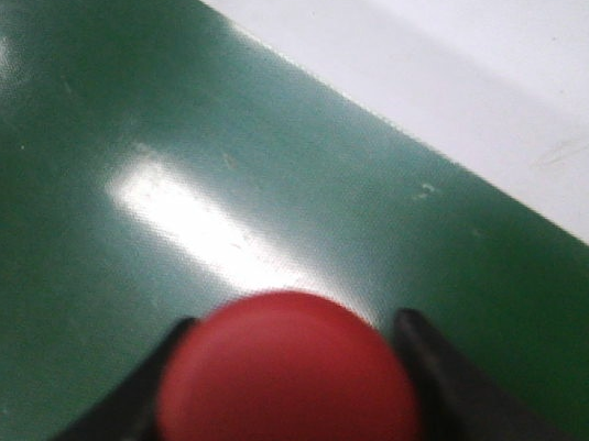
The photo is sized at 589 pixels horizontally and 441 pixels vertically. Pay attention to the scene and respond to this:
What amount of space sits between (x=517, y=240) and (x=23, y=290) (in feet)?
0.473

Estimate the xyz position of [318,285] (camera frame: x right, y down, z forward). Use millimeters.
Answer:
(7, 19, 155)

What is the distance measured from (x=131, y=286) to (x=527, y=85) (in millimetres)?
187

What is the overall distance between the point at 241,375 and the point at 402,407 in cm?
2.8

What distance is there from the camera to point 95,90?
178 millimetres

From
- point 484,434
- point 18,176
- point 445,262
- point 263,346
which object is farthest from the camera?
point 18,176

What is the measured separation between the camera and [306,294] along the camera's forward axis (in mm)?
112

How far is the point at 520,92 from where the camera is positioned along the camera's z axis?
238mm

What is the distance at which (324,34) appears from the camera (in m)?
0.254

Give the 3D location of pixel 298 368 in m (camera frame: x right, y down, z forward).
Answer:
(0.001, 0.026, 0.095)

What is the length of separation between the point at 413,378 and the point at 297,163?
7.8 cm

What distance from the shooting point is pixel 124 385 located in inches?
3.40

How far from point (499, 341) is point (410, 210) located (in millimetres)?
43

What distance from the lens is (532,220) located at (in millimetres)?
153

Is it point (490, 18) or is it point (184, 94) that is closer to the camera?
point (184, 94)

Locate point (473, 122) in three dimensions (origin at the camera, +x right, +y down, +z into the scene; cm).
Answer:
(7.8, -4.3, 23.6)

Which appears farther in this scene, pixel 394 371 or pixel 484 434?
pixel 394 371

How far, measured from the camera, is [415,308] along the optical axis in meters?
0.151

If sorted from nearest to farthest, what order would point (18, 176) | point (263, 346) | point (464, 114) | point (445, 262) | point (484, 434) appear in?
point (484, 434) < point (263, 346) < point (445, 262) < point (18, 176) < point (464, 114)

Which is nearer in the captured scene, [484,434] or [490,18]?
[484,434]

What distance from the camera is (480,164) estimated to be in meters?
0.231

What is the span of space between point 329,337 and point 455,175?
80 millimetres

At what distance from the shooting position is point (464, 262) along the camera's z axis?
0.153 meters
